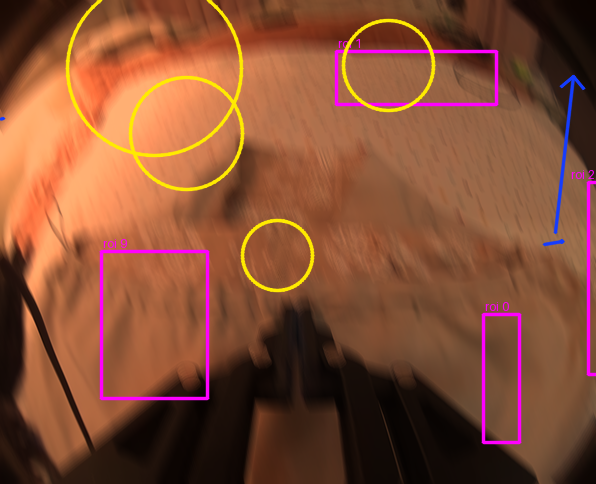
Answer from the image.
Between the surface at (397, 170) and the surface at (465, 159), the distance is 5 in.
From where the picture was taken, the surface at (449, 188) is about 9 in away.
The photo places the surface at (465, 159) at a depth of 10 in.
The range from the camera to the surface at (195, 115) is 15 in.
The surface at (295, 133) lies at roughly 12 in from the camera.
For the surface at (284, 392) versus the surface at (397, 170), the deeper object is the surface at (397, 170).
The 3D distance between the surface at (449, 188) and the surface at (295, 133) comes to 8 in.
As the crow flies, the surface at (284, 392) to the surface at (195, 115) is 19 in.
